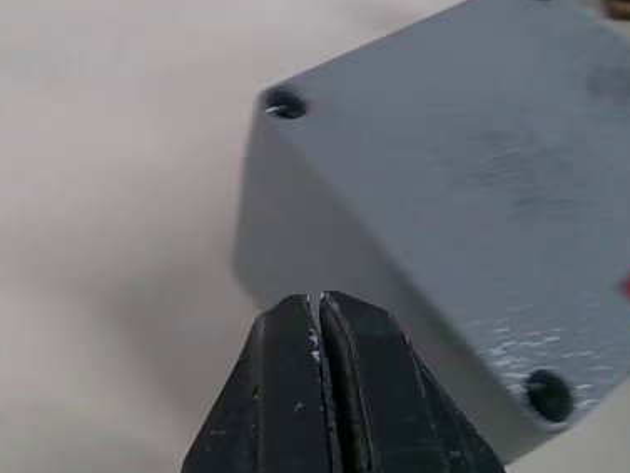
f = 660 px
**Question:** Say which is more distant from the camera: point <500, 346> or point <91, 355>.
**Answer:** point <91, 355>

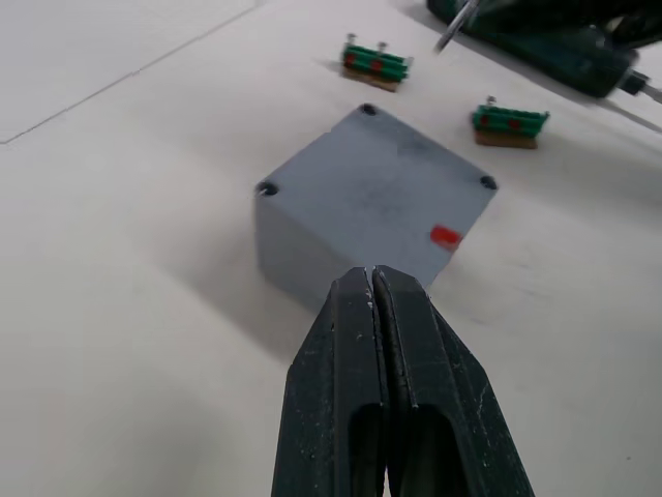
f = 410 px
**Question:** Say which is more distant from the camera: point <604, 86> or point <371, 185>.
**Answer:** point <604, 86>

